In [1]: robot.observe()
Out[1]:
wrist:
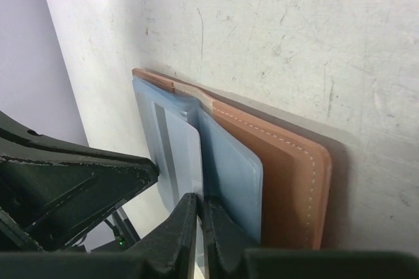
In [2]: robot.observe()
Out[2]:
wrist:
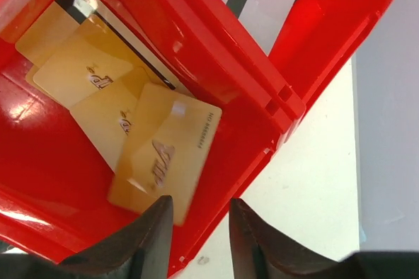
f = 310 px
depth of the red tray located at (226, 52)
Relative to the camera, the red tray located at (226, 52) sits at a depth of 144 mm.
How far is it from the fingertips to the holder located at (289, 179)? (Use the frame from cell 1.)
The distance from the fingertips to the holder located at (289, 179) is 62 mm.
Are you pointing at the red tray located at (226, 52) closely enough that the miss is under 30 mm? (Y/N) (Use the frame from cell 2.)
N
